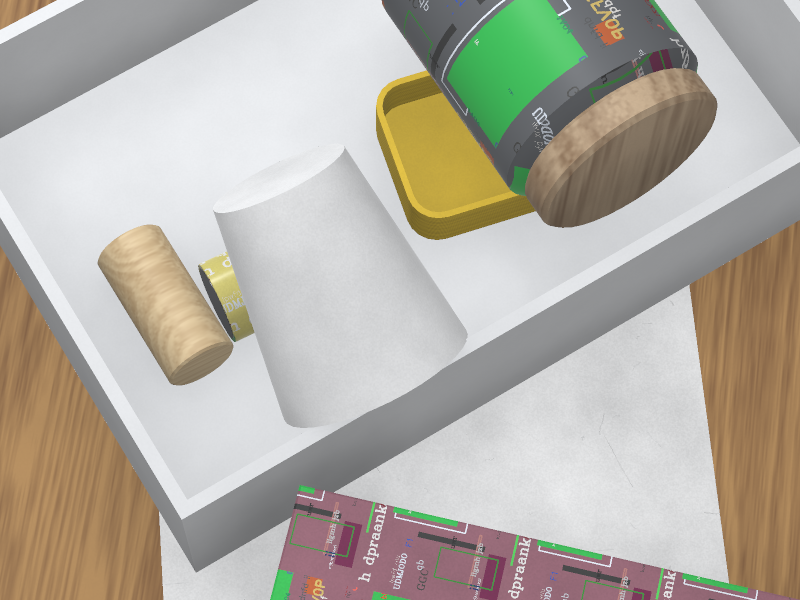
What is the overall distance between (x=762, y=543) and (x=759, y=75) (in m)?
0.191

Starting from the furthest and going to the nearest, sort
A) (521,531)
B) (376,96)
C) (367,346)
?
(376,96) > (521,531) > (367,346)

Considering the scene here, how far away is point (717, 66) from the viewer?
3.249 feet

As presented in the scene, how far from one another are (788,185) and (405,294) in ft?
0.537

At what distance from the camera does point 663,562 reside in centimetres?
92.0

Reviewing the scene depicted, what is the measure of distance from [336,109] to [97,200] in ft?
0.337

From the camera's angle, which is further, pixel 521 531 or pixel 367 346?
pixel 521 531

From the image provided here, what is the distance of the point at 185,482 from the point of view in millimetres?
926

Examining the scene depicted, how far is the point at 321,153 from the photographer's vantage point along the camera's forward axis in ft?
2.840

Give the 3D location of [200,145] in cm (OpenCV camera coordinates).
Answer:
(-8.0, -6.2, 97.5)

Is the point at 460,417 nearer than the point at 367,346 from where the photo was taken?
No

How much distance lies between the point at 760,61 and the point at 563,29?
0.127 metres

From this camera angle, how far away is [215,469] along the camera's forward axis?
0.928 m

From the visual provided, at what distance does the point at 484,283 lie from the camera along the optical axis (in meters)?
0.956

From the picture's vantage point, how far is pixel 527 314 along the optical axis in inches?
34.44

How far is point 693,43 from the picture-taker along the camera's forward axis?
99.4cm

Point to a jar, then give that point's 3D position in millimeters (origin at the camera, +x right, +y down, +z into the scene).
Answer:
(566, 94), at (60, -74, 871)

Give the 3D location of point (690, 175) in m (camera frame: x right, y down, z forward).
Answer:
(0.116, -0.050, 0.973)
